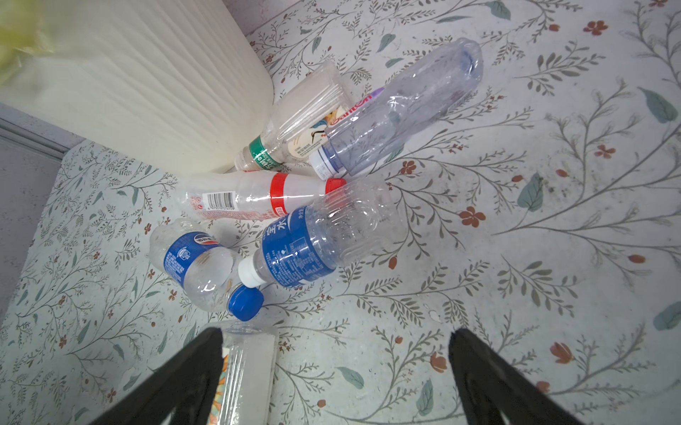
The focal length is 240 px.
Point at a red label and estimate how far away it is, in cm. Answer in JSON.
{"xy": [277, 180], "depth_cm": 25.2}
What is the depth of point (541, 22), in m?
0.25
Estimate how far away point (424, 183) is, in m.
0.24
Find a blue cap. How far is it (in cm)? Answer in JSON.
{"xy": [247, 300], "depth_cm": 23.0}
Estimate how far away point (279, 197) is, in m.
0.25
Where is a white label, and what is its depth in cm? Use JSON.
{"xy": [218, 201], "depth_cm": 26.3}
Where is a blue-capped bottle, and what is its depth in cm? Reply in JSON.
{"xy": [185, 253], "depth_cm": 25.2}
